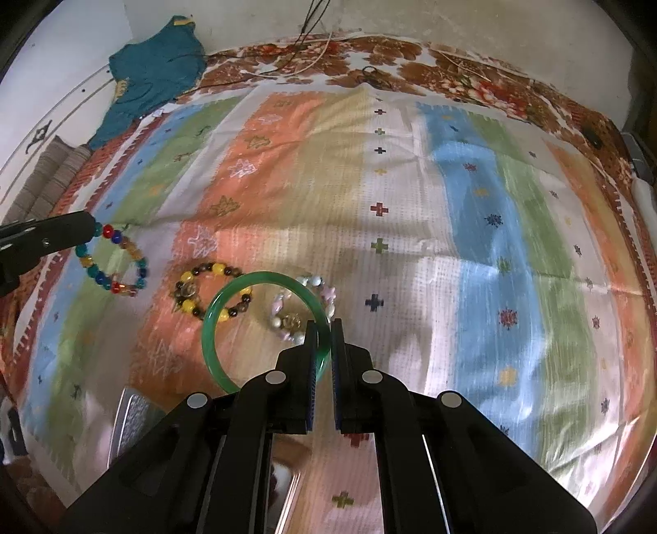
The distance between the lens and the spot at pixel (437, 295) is 0.22 m.
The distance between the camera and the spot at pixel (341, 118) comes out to 0.37 m.
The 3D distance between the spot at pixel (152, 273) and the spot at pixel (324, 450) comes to 0.26 m.
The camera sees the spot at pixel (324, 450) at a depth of 0.16 m.
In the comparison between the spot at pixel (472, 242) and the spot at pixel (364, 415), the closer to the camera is the spot at pixel (364, 415).
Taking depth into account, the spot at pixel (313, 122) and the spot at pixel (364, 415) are 0.42 m apart.
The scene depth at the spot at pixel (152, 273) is 0.25 m.
